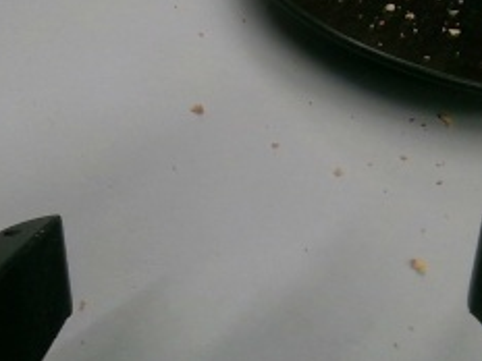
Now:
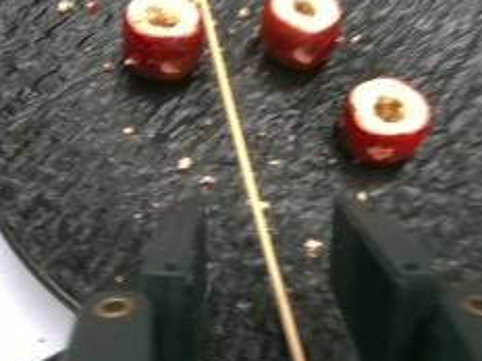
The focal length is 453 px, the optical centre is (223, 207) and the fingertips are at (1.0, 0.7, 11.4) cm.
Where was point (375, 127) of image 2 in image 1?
out of view
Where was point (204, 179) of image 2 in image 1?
[407, 15]
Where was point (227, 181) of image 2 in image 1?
[424, 17]
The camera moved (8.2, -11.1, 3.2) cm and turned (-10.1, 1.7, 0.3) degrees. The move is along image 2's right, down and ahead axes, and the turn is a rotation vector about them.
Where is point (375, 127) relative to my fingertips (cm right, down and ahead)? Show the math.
In image 1: out of view, so can't triangulate
Estimated depth ≈ 14.8 cm
Right of the camera = (x - centre x) · depth / focal length = (375 - 223) · 14.8 / 453 = 5.0 cm
Down from the camera = (y - centre y) · depth / focal length = (127 - 207) · 14.8 / 453 = -2.6 cm
Offset = (right, down, depth) - fingertips = (5.0, -2.6, 14.8) - (1.0, 0.7, 11.4) = (4.0, -3.3, 3.4) cm
If I closed now, would that point be between the fingertips? no
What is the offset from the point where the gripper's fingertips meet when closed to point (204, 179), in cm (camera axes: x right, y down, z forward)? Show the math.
In image 1: (407, 15)
Lens distortion: small
With the camera's turn undone = (407, 15) rotated by (10.1, -1.7, -0.3) degrees = (407, -86)
Disparity in y = -86 - 179 = -265 px
Pixels from centre = -86 - 207 = -293 px
Depth = (focal length · move down - pixels from centre · move ahead) / disparity = (453 · (-11.1) - (-293) · 3.2) / (-265) = (-5028.3 - (-937.6)) / (-265) = -4090.7 / (-265) = 15.4 cm
Right of the camera = (x - centre x) · depth / focal length = (204 - 223) · 15.4 / 453 = -0.6 cm
Down from the camera = (y - centre y) · depth / focal length = (179 - 207) · 15.4 / 453 = -1.0 cm
Offset = (right, down, depth) - fingertips = (-0.6, -1.0, 15.4) - (1.0, 0.7, 11.4) = (-1.6, -1.7, 4.0) cm
If I closed now, would that point be between the fingertips? no
